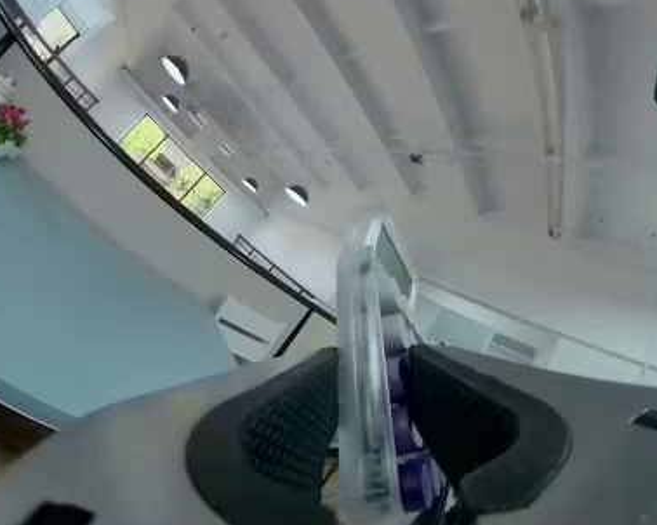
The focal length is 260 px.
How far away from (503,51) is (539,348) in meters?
4.49

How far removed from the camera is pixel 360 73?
9.592 ft

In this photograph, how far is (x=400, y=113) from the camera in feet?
9.99

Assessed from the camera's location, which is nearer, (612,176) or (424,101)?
(612,176)

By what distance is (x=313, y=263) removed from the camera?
5382 mm

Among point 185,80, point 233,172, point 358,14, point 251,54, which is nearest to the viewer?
point 358,14

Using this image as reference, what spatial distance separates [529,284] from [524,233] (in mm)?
742

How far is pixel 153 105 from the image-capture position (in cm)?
485.4

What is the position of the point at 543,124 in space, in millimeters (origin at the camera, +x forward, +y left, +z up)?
(1612, -1849, 1161)

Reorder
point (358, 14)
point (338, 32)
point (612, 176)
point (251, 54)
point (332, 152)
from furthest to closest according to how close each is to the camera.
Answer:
point (332, 152), point (251, 54), point (338, 32), point (358, 14), point (612, 176)

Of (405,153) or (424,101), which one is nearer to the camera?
(424,101)

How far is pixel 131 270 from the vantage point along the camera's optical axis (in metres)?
0.81

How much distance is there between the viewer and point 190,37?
3613 millimetres

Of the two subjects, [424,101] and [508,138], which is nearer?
[508,138]

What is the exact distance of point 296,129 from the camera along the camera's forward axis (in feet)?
15.19

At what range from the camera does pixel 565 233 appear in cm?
245.7

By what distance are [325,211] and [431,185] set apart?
8.243ft

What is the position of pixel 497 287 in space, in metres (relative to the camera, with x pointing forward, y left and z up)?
(2.932, -2.120, -0.381)

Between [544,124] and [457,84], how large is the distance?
1013 millimetres

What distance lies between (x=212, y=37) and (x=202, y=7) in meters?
0.56

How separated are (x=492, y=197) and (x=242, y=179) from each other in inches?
224.11

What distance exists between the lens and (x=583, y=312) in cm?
216.5

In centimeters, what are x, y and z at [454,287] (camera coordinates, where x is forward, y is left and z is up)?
(331.1, -168.3, -37.9)
